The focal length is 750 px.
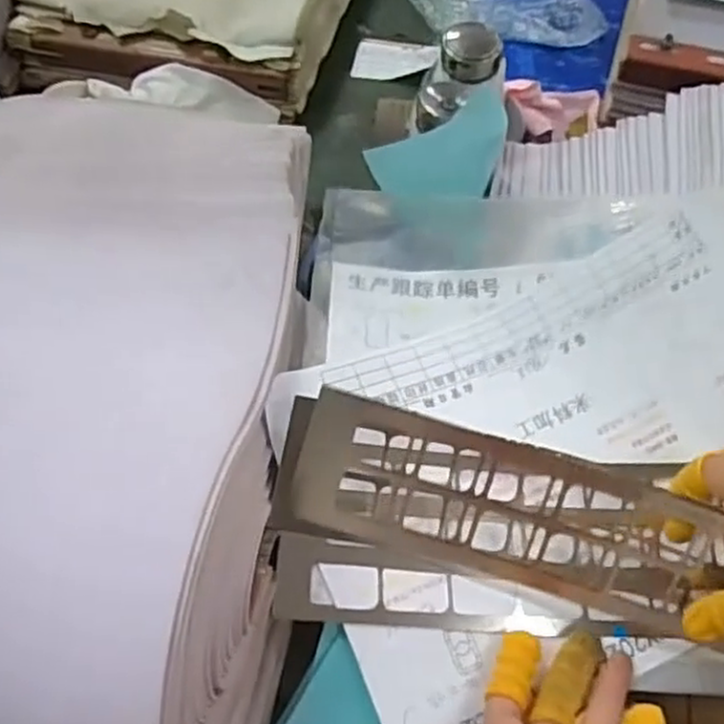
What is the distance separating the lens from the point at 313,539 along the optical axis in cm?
37.0

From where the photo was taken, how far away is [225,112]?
2.069 ft

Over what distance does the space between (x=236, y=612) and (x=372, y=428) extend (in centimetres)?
11.4

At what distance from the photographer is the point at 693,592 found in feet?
1.183

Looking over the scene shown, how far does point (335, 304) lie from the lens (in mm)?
453

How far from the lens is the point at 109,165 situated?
48.6cm

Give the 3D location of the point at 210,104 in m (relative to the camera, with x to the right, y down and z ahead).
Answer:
(-0.125, -0.214, 0.628)

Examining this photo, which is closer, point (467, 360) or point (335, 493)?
point (335, 493)

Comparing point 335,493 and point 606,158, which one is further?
point 606,158

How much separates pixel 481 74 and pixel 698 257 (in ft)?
0.642

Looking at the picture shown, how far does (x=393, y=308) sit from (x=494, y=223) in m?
0.092

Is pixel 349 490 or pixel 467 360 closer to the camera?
pixel 349 490

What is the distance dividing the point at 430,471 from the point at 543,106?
0.362 meters

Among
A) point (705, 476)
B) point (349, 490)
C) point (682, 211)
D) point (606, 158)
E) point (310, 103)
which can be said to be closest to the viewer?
point (705, 476)

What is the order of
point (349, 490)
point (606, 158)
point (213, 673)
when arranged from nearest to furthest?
point (213, 673) → point (349, 490) → point (606, 158)

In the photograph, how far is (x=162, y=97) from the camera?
0.616 m

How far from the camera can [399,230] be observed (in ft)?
1.605

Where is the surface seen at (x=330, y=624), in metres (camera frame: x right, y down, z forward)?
(-0.015, 0.124, 0.357)

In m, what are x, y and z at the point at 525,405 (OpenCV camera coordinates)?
(0.095, 0.025, 0.432)

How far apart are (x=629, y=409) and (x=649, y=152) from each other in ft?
0.626

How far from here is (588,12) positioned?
0.690m

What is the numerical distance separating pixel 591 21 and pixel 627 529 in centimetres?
51.8

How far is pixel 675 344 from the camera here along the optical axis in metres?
0.427
